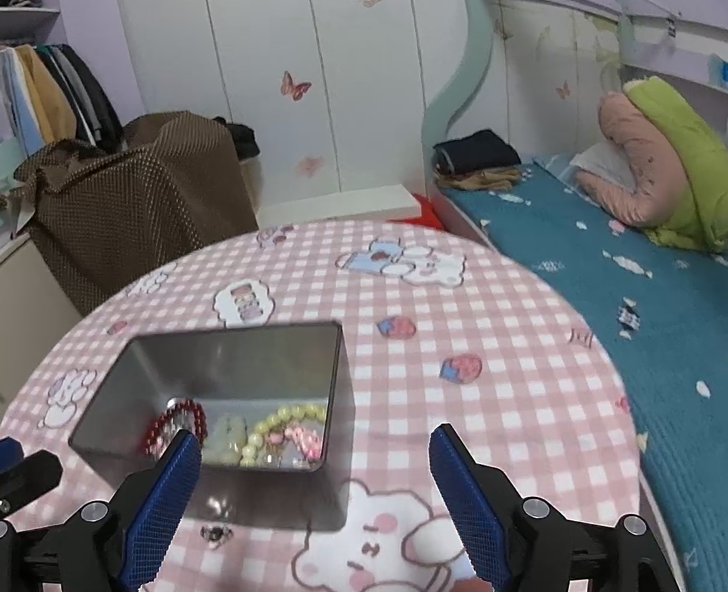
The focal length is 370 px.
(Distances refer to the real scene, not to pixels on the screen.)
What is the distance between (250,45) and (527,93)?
120.1 cm

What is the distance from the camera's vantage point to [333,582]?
14.3cm

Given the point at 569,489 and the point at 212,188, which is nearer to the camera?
the point at 569,489

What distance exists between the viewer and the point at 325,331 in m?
0.209

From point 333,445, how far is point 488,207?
122.3cm

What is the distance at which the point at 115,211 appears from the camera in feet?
2.484

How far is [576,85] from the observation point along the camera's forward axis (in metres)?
1.394

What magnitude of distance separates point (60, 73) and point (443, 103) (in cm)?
149.2

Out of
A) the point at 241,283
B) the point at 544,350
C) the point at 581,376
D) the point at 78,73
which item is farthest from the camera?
the point at 78,73

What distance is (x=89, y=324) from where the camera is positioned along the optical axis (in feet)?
1.207

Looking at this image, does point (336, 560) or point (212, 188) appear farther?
point (212, 188)

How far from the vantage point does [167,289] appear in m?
0.406

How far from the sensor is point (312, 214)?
4.752ft

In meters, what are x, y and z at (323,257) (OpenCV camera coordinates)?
(-0.045, -0.043, 0.418)

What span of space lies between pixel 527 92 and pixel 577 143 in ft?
1.239

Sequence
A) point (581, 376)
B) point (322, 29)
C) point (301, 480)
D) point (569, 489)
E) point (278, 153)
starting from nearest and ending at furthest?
point (301, 480)
point (569, 489)
point (581, 376)
point (322, 29)
point (278, 153)

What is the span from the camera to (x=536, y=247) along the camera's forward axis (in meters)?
0.988

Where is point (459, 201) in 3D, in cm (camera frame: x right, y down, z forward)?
(35.3, -34.9, 132.3)

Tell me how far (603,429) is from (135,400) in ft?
1.026

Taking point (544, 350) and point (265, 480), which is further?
point (544, 350)

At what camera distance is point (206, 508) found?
0.524ft

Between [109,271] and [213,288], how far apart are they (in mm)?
698

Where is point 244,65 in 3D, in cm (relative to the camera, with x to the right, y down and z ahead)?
(-43.5, -94.9, 125.7)
